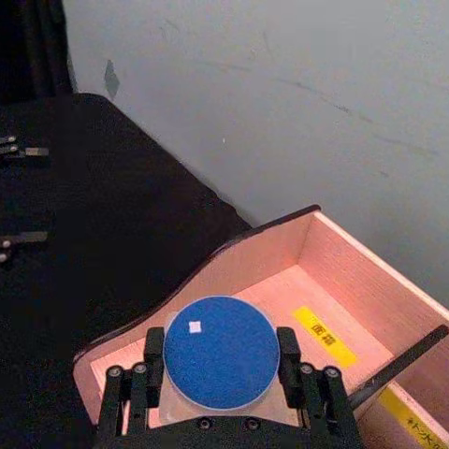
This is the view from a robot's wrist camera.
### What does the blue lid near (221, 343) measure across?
4.5 cm.

